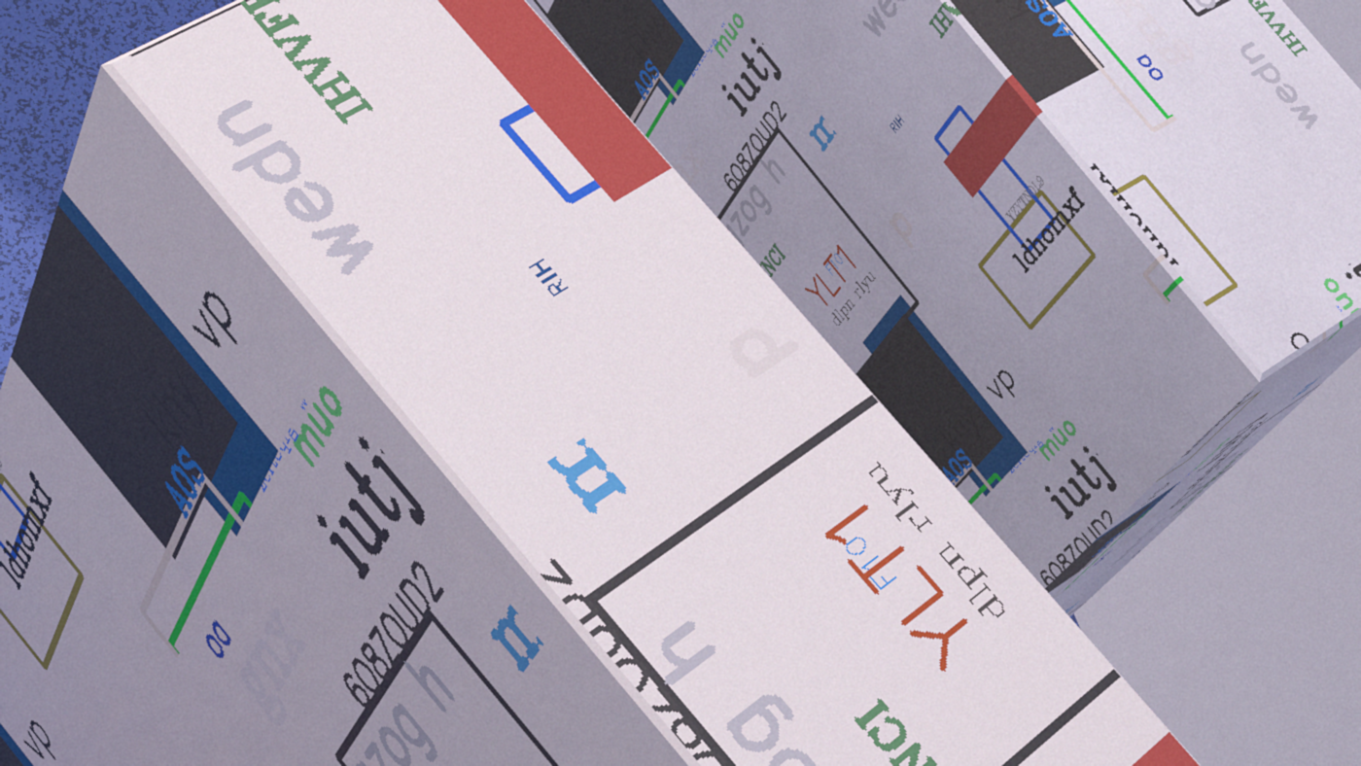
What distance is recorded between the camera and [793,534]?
339 mm

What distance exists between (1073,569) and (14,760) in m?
0.182

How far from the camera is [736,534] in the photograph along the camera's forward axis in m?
0.336

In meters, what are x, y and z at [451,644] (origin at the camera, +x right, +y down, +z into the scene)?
(-0.029, 0.033, 0.345)

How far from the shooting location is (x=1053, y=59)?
41.6cm

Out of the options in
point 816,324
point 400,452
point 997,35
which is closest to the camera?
point 400,452

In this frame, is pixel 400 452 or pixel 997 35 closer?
pixel 400 452

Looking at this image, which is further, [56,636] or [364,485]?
[56,636]

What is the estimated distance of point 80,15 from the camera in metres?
0.721

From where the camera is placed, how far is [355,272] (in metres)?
0.336

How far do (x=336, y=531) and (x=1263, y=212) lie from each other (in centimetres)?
15.3

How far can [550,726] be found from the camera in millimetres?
337

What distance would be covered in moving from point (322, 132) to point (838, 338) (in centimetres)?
14.3

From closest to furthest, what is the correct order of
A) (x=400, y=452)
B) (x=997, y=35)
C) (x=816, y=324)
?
(x=400, y=452), (x=997, y=35), (x=816, y=324)

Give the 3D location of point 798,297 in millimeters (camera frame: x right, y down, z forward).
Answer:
(20, -14, 469)

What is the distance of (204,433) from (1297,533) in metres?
1.500

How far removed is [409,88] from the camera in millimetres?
353

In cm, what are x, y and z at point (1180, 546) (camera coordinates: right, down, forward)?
(31.7, 10.4, 174.8)

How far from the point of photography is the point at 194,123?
339mm

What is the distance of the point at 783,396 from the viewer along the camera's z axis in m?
0.350

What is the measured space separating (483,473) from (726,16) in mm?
147
